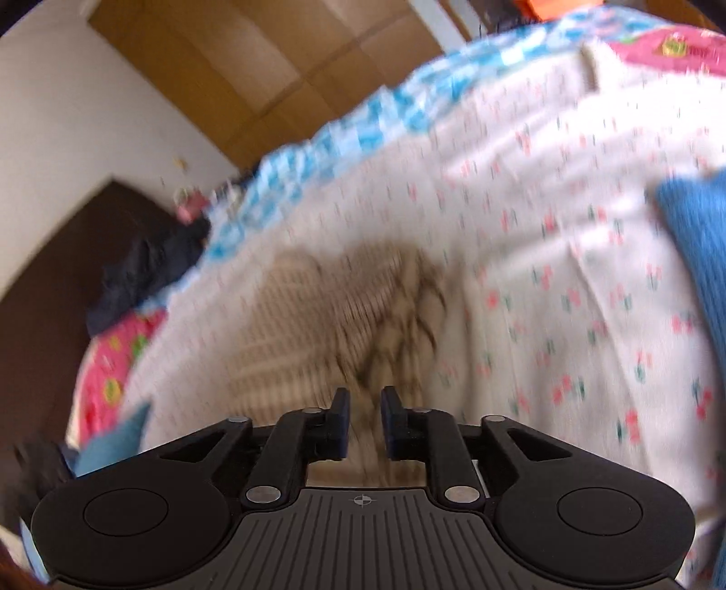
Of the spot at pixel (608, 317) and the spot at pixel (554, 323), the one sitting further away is the spot at pixel (554, 323).
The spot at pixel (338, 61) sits 168.3cm from the camera.
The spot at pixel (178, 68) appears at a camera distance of 160.9cm.
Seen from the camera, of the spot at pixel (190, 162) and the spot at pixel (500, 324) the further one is the spot at pixel (190, 162).
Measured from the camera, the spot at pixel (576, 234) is 18.6cm away.
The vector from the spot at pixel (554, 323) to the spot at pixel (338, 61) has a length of 219.6cm.
